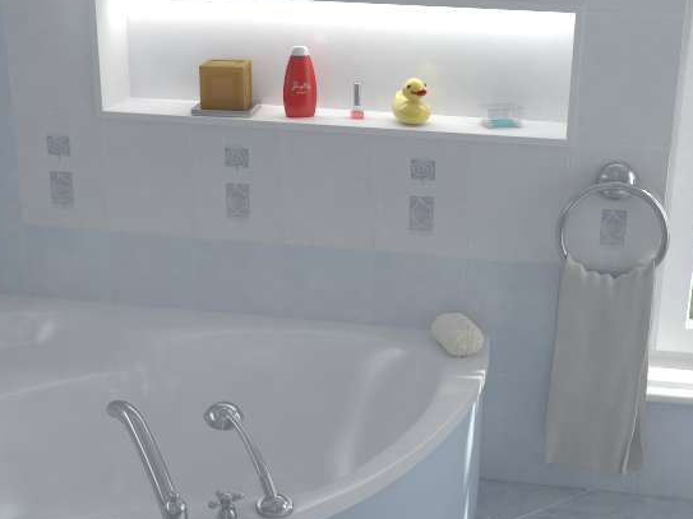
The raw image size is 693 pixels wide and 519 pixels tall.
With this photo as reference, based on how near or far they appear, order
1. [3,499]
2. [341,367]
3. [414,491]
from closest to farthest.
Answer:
1. [414,491]
2. [3,499]
3. [341,367]

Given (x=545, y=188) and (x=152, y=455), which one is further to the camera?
(x=545, y=188)

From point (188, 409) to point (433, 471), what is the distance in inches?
30.5

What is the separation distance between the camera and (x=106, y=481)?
3033 mm

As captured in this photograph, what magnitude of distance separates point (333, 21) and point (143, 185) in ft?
2.26

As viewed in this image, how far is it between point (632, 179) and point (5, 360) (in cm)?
174

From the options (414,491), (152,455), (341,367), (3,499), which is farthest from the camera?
(341,367)

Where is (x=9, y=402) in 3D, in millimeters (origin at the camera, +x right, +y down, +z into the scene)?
(-857, 365, 2938)

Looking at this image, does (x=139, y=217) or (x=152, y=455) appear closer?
(x=152, y=455)

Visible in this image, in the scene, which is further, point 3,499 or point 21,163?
point 21,163

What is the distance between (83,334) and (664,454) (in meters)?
1.65

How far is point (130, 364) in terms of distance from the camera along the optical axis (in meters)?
3.08

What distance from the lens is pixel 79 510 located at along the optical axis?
2.99 m

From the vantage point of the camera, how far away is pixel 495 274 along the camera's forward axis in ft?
9.93

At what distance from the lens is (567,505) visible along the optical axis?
3092mm

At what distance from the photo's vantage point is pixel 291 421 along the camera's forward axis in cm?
311

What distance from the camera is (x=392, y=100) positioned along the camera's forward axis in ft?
10.3

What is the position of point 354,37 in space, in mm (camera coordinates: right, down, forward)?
(22, -604, 3096)

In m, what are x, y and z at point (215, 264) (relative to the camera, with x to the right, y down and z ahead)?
(-0.37, 0.01, 3.19)

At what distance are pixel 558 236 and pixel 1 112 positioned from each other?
1552 mm

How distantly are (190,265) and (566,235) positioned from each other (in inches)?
41.2

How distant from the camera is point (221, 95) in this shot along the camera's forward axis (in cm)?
306

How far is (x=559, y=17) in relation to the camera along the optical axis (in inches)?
117
